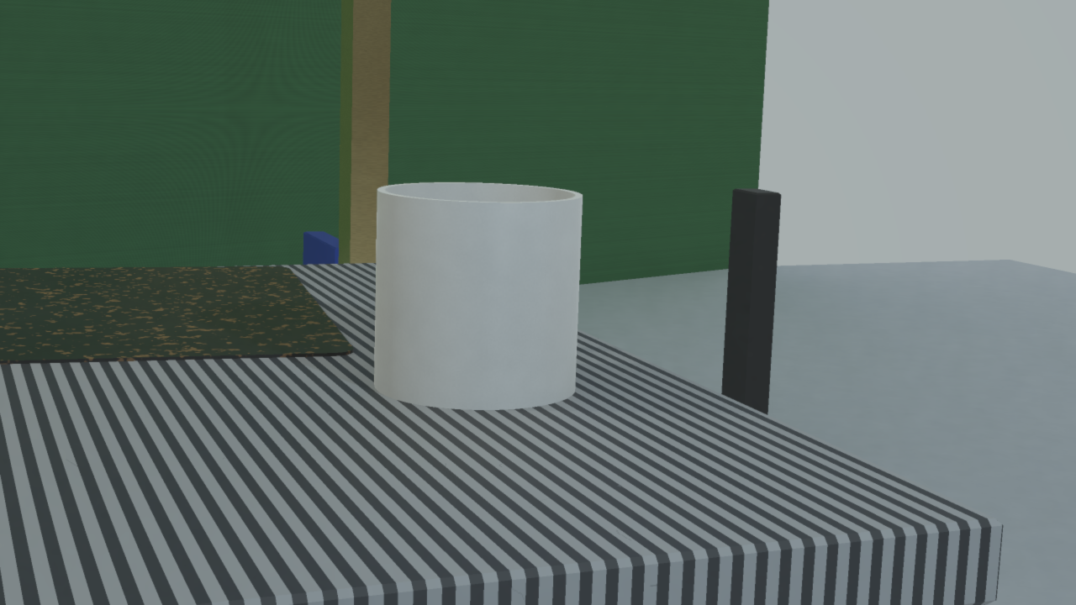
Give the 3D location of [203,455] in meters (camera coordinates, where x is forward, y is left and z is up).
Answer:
(0.504, 0.114, -0.052)

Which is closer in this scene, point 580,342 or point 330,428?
point 330,428

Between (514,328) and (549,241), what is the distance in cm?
3.7

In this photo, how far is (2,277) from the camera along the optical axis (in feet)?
2.783

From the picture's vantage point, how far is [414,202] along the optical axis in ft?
1.886

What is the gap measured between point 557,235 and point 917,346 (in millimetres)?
4068

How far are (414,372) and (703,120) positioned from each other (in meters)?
5.287

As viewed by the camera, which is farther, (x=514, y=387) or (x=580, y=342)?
(x=580, y=342)

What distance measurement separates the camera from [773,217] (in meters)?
3.057

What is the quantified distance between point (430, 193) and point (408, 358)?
3.48 inches

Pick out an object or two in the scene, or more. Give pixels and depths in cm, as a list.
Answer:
- mug [477,294]: 57.3 cm

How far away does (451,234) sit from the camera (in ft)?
1.871

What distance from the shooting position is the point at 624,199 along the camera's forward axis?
5551mm

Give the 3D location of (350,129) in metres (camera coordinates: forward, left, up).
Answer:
(2.457, 0.310, 0.286)

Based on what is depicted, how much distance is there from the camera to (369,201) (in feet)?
8.152

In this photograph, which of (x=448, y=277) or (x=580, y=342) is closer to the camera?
(x=448, y=277)

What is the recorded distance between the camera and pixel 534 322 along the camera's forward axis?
0.583m

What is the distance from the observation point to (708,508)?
46.4 centimetres
